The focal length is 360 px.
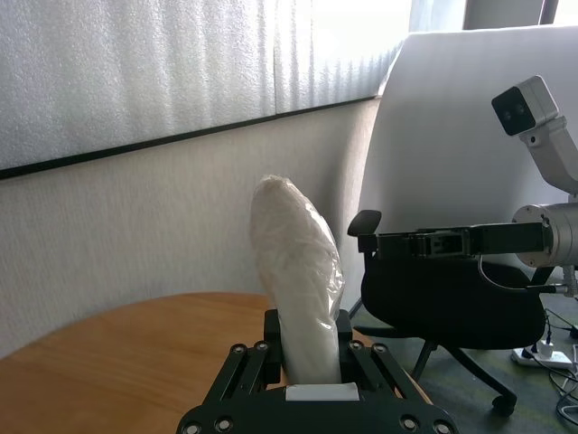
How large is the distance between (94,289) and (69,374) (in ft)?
0.50

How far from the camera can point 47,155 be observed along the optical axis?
453 millimetres

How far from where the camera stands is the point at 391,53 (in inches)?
55.68

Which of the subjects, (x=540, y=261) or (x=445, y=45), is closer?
(x=540, y=261)

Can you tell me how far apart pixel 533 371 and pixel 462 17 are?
6.956 feet

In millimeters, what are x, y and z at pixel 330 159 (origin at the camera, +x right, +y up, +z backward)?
(153, 207, -1200)

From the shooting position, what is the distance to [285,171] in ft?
3.21

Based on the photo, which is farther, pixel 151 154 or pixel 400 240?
pixel 151 154

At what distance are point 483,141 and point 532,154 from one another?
0.99m

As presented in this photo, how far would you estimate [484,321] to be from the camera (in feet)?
3.18

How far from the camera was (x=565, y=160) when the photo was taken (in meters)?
0.30

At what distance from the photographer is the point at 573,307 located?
68.00 inches

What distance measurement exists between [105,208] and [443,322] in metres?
0.93

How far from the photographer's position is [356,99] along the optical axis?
4.039 feet

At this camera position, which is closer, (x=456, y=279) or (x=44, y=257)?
(x=44, y=257)

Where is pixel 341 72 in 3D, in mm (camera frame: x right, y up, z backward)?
(177, 459, -1097)

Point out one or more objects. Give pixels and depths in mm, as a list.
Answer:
- office chair [452,304]: 1022 mm
- sandbag [297,272]: 161 mm

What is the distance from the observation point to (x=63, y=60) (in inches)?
17.52
